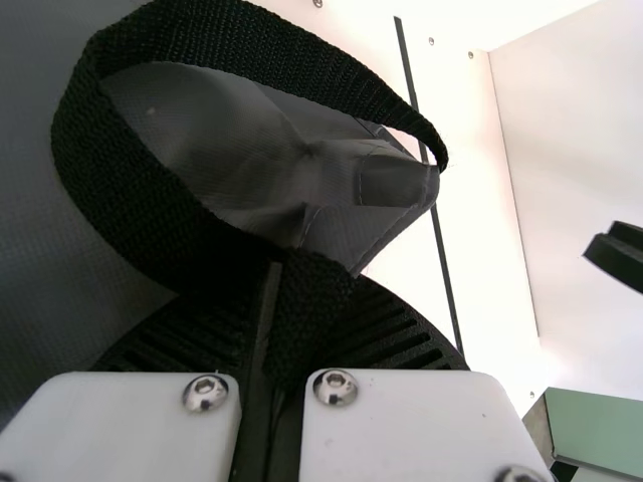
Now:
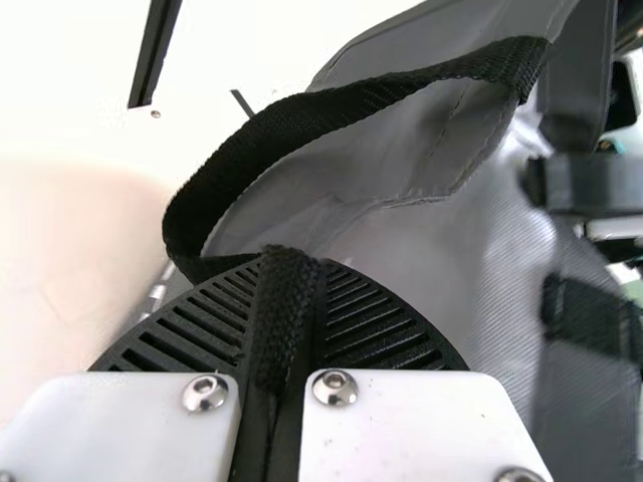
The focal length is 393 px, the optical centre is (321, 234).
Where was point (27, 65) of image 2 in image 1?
out of view
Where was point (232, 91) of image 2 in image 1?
[396, 19]
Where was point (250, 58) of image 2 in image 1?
out of view
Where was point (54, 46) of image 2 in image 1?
out of view
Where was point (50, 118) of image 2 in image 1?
out of view
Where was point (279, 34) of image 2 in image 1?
out of view
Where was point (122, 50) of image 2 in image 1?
out of view
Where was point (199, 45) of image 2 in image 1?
out of view
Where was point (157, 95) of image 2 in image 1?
out of view
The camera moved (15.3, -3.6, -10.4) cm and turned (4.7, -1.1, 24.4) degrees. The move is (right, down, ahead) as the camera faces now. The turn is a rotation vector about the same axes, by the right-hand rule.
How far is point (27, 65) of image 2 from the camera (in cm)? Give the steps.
Match in image 1: out of view, so can't triangulate
Depth by eye ~ 43.1 cm
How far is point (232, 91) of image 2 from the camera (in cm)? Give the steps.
Match in image 1: (396, 19)
Lens distortion: small
Without the rotation = (396, 19) rotated by (-4.7, 1.1, -24.4) degrees = (315, 45)
Disparity in x = 315 - 232 = 83 px
Pixels from centre = 315 - 321 = -6 px
Depth = (focal length * move right - pixels from centre * move ahead) / disparity = (393 * 15.3 - (-6) * (-10.4)) / 83 = (6012.9 - 62.4) / 83 = 5950.5 / 83 = 71.7 cm
